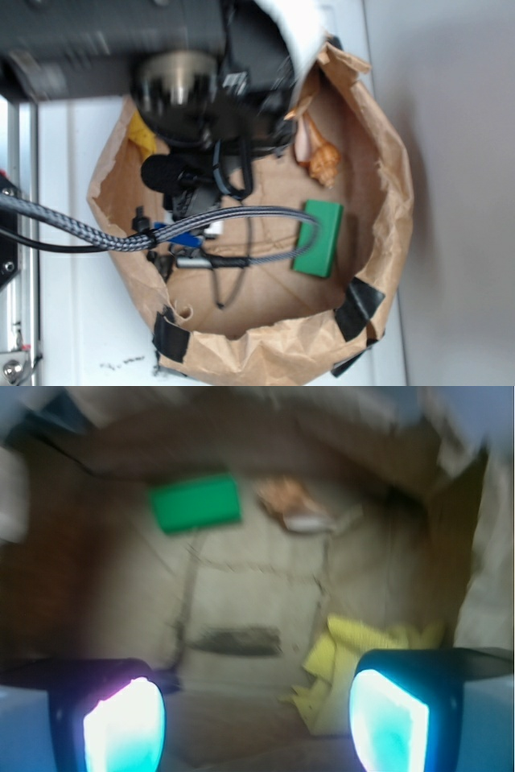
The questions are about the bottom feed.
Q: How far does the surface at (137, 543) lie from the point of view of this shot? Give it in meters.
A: around 0.206 m
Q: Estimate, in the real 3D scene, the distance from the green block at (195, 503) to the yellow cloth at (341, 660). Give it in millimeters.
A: around 152 mm
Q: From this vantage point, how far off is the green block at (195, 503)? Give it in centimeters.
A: around 19.0 cm
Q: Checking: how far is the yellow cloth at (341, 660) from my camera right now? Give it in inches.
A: around 7.3 in
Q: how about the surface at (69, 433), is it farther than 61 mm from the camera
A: yep
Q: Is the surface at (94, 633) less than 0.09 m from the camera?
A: nope
